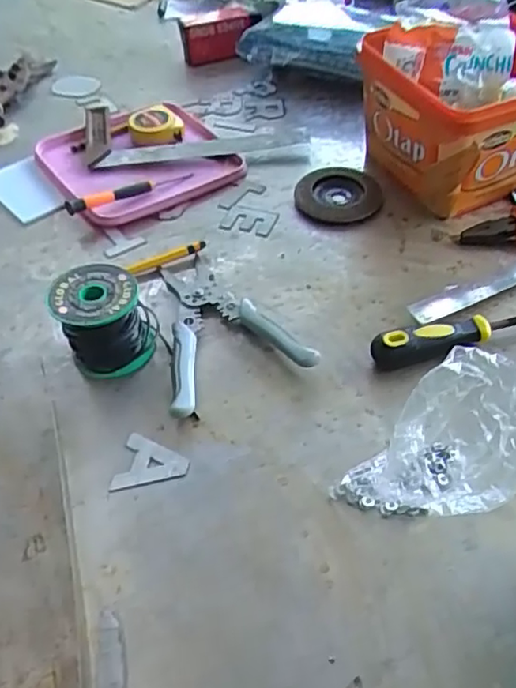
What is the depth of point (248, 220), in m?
0.668
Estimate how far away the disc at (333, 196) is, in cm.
69.3
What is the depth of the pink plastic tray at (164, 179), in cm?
71.2
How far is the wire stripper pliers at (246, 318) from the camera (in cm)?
56.2
